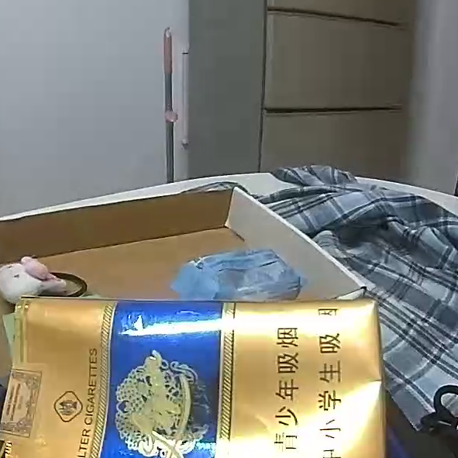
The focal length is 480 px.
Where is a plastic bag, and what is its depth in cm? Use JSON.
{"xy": [239, 276], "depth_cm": 29.4}
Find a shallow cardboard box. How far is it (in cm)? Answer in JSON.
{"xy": [126, 248], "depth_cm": 40.7}
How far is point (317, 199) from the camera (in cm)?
44.1
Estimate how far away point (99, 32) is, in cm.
130.9
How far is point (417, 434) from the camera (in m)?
0.084
